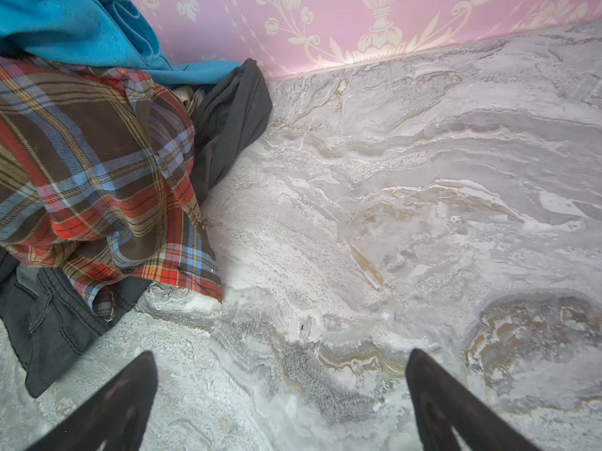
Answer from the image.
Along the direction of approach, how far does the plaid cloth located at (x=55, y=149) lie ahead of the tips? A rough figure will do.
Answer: 11 centimeters
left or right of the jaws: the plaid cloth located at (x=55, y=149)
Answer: left
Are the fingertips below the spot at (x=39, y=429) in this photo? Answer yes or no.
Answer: no
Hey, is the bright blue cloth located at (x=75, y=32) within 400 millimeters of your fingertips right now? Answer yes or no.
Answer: yes
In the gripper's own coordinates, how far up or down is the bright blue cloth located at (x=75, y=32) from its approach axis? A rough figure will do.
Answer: up 12 centimeters
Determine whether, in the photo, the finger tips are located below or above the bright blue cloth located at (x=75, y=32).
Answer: below
